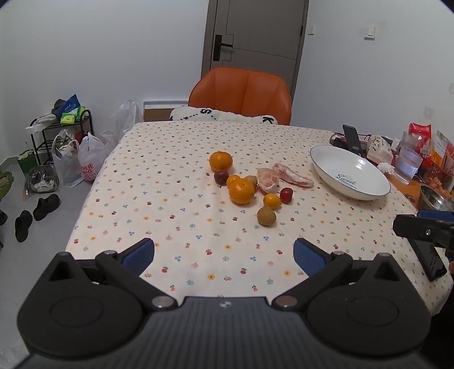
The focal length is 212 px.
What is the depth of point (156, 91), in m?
1.613
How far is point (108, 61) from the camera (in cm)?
133.8
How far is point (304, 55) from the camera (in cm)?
155.3
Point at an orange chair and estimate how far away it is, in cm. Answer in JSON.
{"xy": [239, 94], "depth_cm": 94.2}
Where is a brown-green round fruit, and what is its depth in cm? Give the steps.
Pixel: (266, 216)
Edge pixels: (256, 216), (276, 216)
Apparent size = 276 - 256 = 20 px
Real size ≈ 2.8 cm
Distance = focal length · real size / apparent size = 212 · 2.8 / 20 = 29.7 cm
